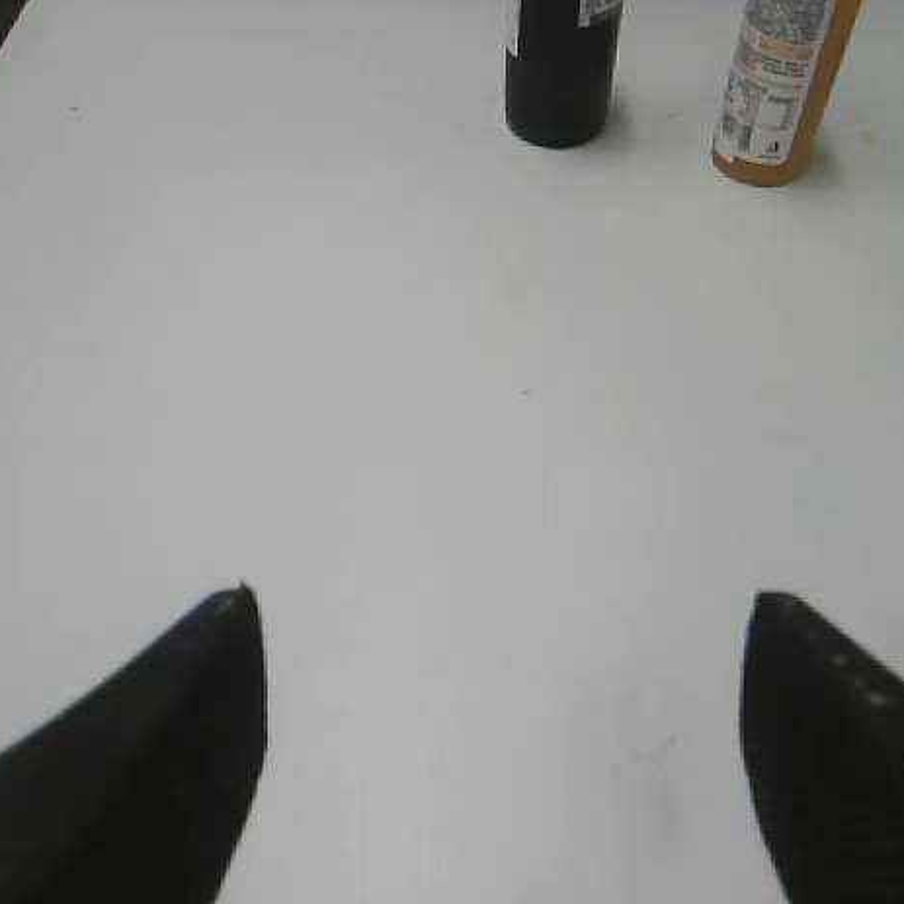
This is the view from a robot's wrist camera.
- planar gripper move to the wine bottle near [565, 10]: 3.5 cm right, 9.0 cm up
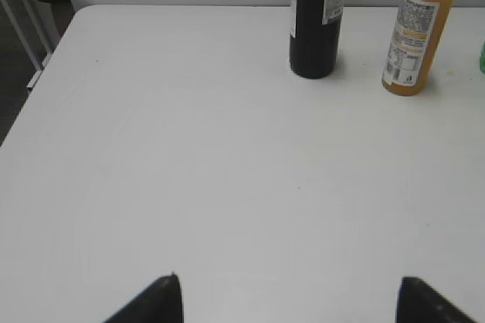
- planar gripper move to the bottle near [421, 17]: 14.1 cm right, 8.8 cm up
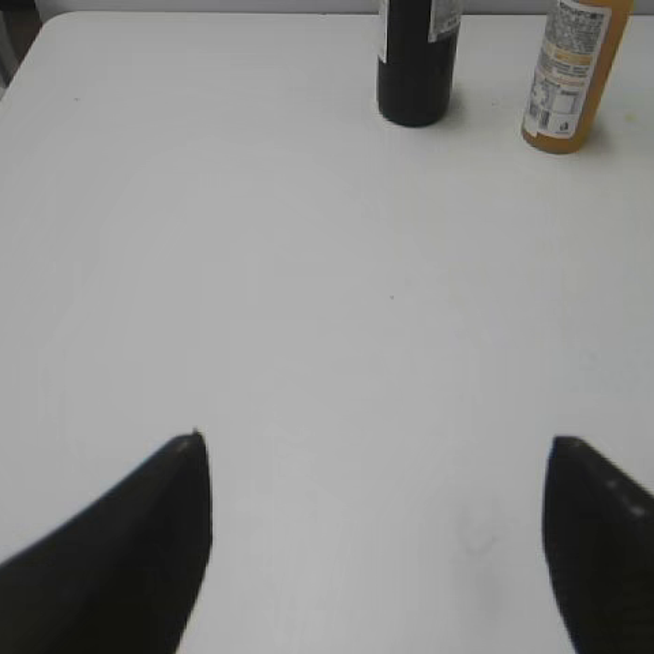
- planar gripper move to the bottle near [583, 30]: 14.1 cm right, 8.8 cm up
